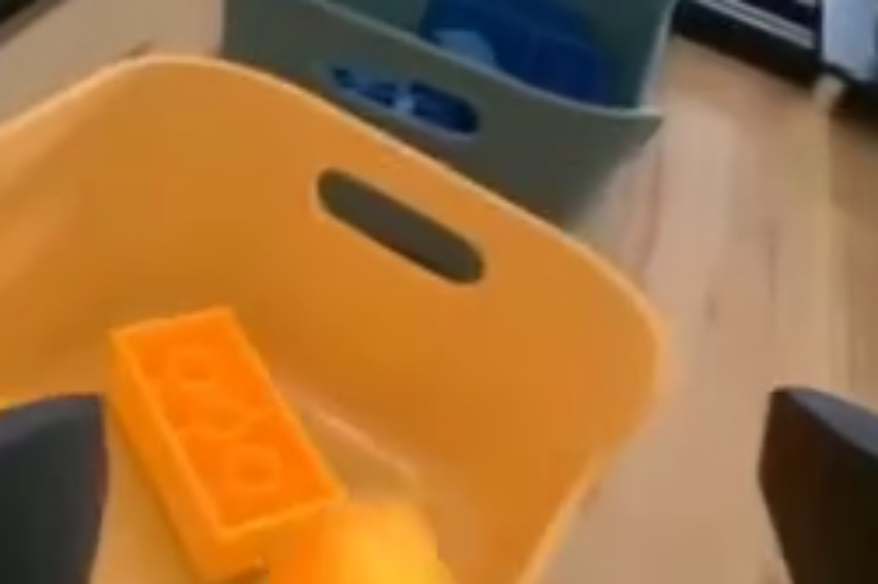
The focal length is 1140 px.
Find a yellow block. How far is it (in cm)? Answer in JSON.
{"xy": [222, 431], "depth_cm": 26.5}
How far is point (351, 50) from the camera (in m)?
0.32
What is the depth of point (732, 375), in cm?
37.1
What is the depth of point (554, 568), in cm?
29.1
